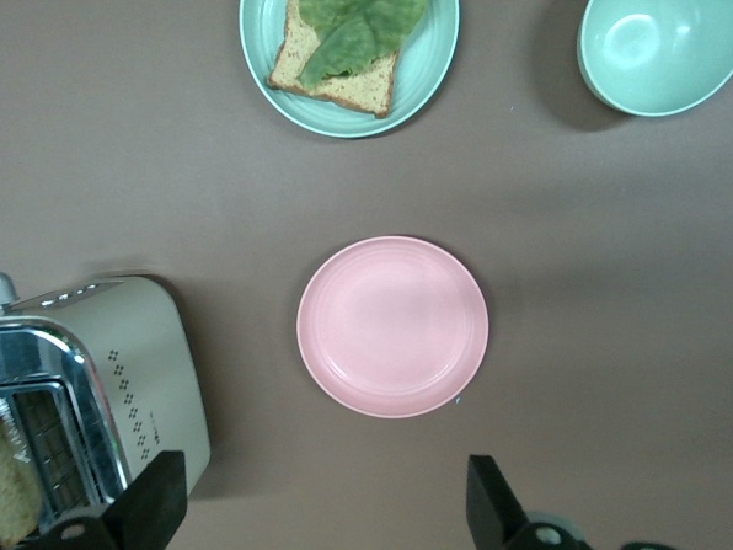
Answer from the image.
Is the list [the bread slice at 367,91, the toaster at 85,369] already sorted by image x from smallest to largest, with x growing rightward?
No.

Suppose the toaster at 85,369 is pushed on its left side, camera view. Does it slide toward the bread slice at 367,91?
Yes.

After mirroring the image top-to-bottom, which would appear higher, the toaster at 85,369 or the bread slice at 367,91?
The toaster.

